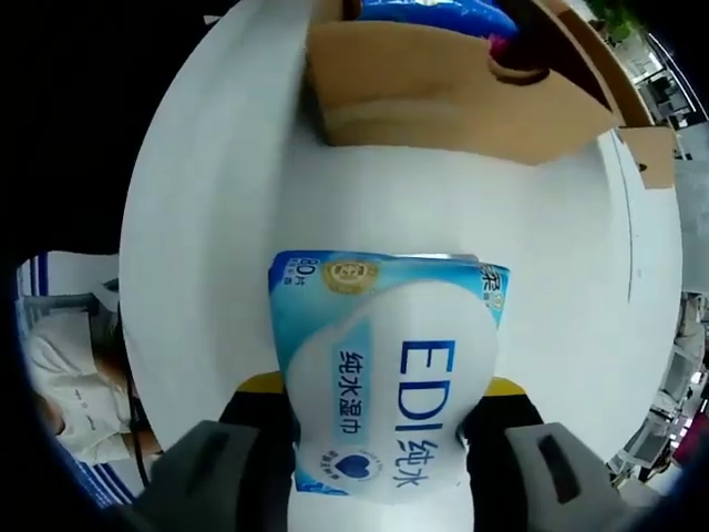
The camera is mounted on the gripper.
If you stretched a string from the table located at [211, 222] straight to point [399, 337], how long would it be? Report lengths in inches. Tell me briefly. About 5.6 in apart.
Judging from the image, how far is point [357, 436] from the wipes pack located at [388, 377]? Report lengths in inches. Answer in a sentence. That's roughly 1.0 in.
Quick one: depth of the table located at [211, 222]? Report lengths in inches. Tell me briefly. 5.2 in, roughly.
For this image, determine the depth of the wipes pack located at [388, 377]. Report lengths in inches. Tell me briefly. About 2.7 in.
Tell me: point [357, 436] or point [239, 221], which is nearer the camera? Tell me briefly. Going with point [357, 436].
between point [394, 470] and point [316, 126] which is further from camera
Answer in a sentence. That would be point [316, 126].
I need to know if point [540, 284] is closer than 10 in to the camera. Yes.
Tell me the distance from the viewpoint to point [400, 113]. Report lengths in inches. Answer in a sentence. That's 3.7 in.
